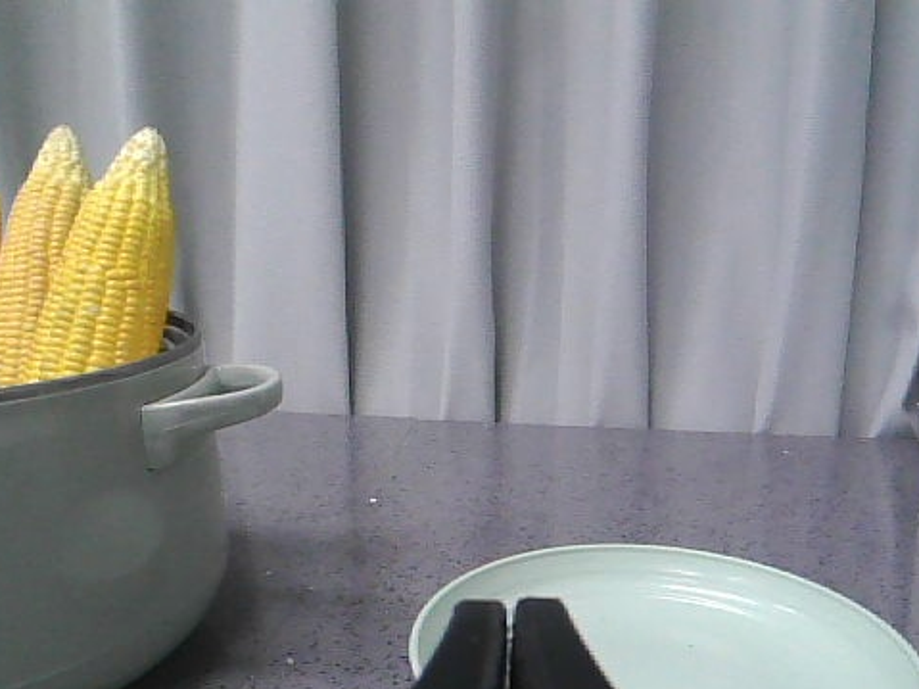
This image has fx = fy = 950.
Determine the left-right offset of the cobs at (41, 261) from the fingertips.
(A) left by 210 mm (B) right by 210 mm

(A) left by 210 mm

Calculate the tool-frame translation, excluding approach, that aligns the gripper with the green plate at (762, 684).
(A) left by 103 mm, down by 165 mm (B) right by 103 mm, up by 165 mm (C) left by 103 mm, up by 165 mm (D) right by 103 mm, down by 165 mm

(D) right by 103 mm, down by 165 mm

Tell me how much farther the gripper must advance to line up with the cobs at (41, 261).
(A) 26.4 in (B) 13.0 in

(B) 13.0 in

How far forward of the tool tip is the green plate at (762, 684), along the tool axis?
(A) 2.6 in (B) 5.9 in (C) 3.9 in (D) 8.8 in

(D) 8.8 in

